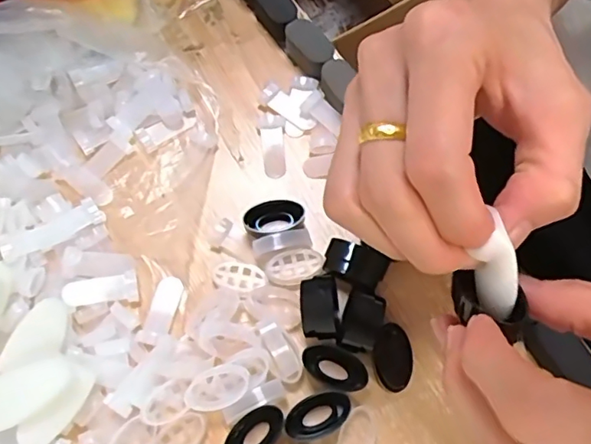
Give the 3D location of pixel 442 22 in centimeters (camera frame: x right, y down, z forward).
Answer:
(4.4, -5.9, 15.6)

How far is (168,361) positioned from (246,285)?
5.7 centimetres

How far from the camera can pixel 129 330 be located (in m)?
0.282

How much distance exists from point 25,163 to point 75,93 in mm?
55

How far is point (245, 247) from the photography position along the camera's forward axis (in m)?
0.303

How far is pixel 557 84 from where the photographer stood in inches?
6.87

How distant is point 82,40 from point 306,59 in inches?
5.22

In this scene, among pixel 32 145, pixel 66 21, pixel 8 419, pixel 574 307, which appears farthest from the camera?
pixel 32 145

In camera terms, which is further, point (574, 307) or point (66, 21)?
point (66, 21)

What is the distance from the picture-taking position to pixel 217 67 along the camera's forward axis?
34.8cm

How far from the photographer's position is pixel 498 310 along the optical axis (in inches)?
7.17

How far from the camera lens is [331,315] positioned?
27.4cm

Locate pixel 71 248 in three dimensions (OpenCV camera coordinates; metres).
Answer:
(-0.128, 0.015, 0.300)

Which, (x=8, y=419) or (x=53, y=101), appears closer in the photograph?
(x=8, y=419)

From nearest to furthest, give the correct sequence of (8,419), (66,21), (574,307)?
(574,307), (8,419), (66,21)

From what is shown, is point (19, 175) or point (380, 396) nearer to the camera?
point (380, 396)

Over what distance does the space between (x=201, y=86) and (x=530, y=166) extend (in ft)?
0.731

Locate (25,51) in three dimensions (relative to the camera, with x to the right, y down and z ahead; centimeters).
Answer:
(-15.0, -9.5, 29.2)

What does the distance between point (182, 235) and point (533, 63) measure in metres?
0.203

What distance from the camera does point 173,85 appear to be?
0.329 metres

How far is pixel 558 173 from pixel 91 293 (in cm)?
23.4

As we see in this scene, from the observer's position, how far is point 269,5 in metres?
0.340

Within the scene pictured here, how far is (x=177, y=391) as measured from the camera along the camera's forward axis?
0.880 ft
